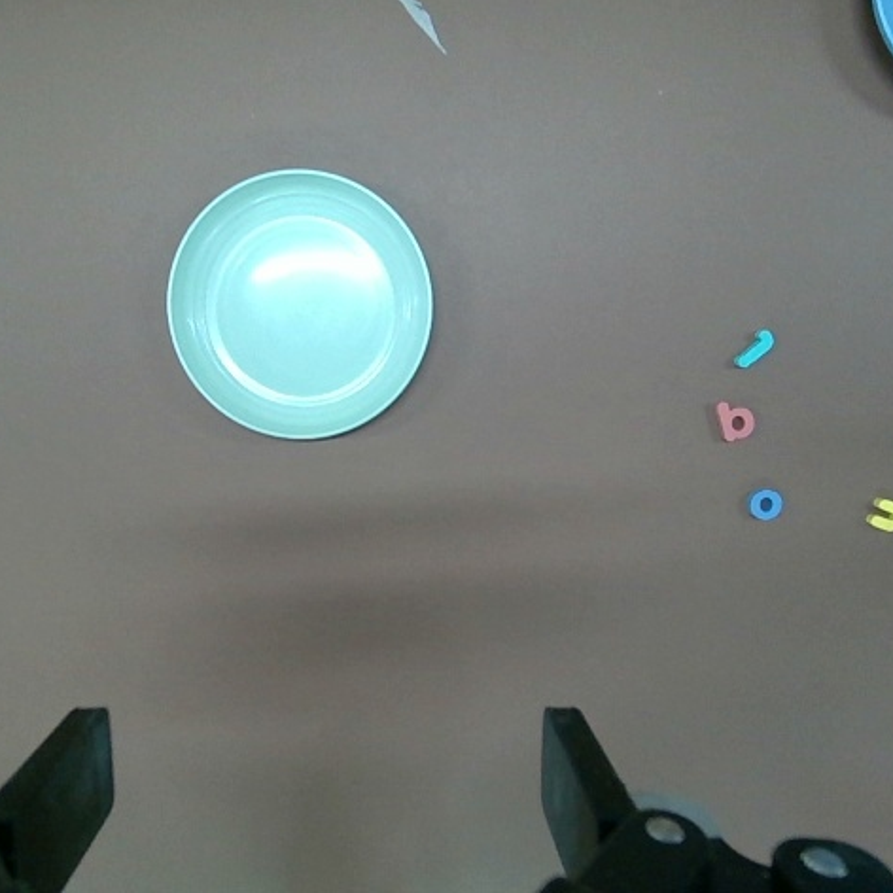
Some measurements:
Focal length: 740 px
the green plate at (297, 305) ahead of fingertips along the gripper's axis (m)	0.411
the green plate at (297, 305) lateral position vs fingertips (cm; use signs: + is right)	-4.9
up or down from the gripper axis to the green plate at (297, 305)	up
